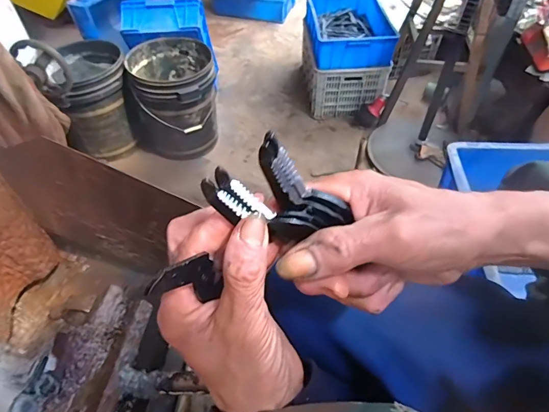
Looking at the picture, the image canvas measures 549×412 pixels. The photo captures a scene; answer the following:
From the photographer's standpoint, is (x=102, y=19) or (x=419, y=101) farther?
(x=419, y=101)

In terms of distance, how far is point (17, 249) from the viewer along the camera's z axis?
536 millimetres

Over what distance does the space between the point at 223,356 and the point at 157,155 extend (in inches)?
72.01

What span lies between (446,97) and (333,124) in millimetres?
677

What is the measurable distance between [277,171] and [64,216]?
452mm

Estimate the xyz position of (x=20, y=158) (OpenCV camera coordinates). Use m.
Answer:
(-0.312, -0.058, 0.476)

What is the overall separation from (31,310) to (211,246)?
1.721 ft

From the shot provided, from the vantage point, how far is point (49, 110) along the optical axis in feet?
2.15

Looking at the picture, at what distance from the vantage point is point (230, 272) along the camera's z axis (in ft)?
0.65

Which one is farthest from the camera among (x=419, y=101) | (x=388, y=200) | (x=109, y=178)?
(x=419, y=101)

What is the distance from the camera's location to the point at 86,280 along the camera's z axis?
611 millimetres

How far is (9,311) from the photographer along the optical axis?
1.792ft

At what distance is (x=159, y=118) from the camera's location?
5.445 feet

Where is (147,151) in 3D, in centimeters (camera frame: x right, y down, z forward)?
(-63.0, -27.0, 192.4)

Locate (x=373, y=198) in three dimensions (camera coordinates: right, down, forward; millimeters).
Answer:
(56, -5, 222)

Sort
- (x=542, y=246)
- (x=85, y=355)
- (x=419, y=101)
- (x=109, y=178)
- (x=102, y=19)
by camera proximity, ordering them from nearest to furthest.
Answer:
(x=542, y=246), (x=85, y=355), (x=109, y=178), (x=102, y=19), (x=419, y=101)

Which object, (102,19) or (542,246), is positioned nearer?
(542,246)

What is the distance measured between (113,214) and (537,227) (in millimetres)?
472

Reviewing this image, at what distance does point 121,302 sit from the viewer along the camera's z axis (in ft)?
1.40

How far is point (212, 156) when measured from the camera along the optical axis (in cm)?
189.3

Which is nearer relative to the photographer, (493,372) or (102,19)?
(493,372)

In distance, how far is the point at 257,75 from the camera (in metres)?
2.38

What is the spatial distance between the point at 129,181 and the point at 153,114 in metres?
1.27
